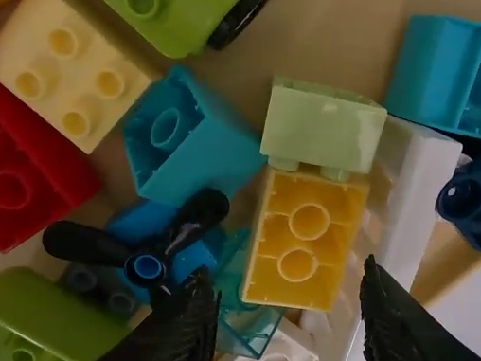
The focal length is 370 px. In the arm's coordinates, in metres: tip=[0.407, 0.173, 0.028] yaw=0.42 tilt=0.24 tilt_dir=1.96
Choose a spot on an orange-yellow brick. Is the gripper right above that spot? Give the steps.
Orange-yellow brick: at (297, 269)
Going straight down, the gripper lands at: (281, 253)
Error right in the image ≈ 0.005 m
Error up in the image ≈ -0.007 m
Image right, in the arm's axes = (cos(yaw), sin(yaw)) = (cos(0.42), sin(0.42)) = (0.913, 0.408)
Image up, in the arm's axes = (-sin(yaw), cos(yaw)) = (-0.408, 0.913)
Move = error right * image right + error up * image up = 0.005 * (0.913, 0.408) + (-0.007) * (-0.408, 0.913) = (0.007, -0.004) m
Target = tip + move = (0.407, 0.173) + (0.007, -0.004) = (0.414, 0.169) m
Distance to move = sqrt(0.007^2 + (-0.004)^2) = 0.008 m
Lined up (within 0.02 m)? 0.008 < 0.02, so yes
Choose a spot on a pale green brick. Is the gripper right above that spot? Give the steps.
Pale green brick: at (324, 126)
Going straight down, the gripper lands at: (281, 253)
Error right in the image ≈ 0.011 m
Error up in the image ≈ 0.040 m
Image right, in the arm's axes = (cos(yaw), sin(yaw)) = (cos(0.42), sin(0.42)) = (0.913, 0.408)
Image up, in the arm's axes = (-sin(yaw), cos(yaw)) = (-0.408, 0.913)
Move = error right * image right + error up * image up = 0.011 * (0.913, 0.408) + 0.040 * (-0.408, 0.913) = (-0.006, 0.041) m
Target = tip + move = (0.407, 0.173) + (-0.006, 0.041) = (0.401, 0.214) m
Distance to move = sqrt((-0.006)^2 + 0.041^2) = 0.041 m
Lined up (within 0.02 m)? 0.041 >= 0.02, so no
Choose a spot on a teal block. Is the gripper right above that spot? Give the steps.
Teal block: at (187, 135)
Going straight down, the gripper lands at: (281, 253)
Error right in the image ≈ -0.028 m
Error up in the image ≈ 0.036 m
Image right, in the arm's axes = (cos(yaw), sin(yaw)) = (cos(0.42), sin(0.42)) = (0.913, 0.408)
Image up, in the arm's axes = (-sin(yaw), cos(yaw)) = (-0.408, 0.913)
Move = error right * image right + error up * image up = -0.028 * (0.913, 0.408) + 0.036 * (-0.408, 0.913) = (-0.040, 0.021) m
Target = tip + move = (0.407, 0.173) + (-0.040, 0.021) = (0.367, 0.194) m
Distance to move = sqrt((-0.040)^2 + 0.021^2) = 0.045 m
Lined up (within 0.02 m)? 0.045 >= 0.02, so no
